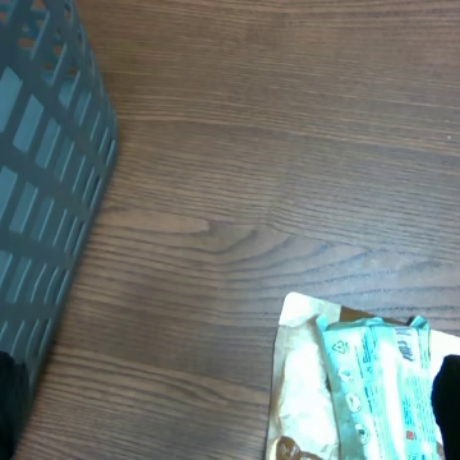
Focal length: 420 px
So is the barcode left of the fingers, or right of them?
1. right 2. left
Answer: 1
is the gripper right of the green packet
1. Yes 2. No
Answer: 2
